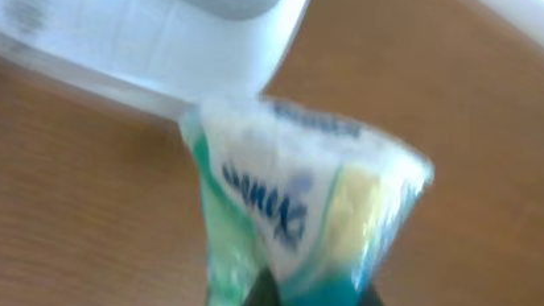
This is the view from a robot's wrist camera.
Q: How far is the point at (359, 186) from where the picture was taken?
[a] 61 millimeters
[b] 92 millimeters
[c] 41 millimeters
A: a
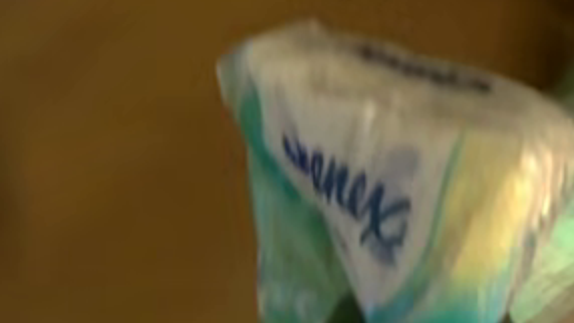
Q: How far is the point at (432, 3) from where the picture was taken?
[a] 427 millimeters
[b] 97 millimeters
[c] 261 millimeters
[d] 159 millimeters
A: c
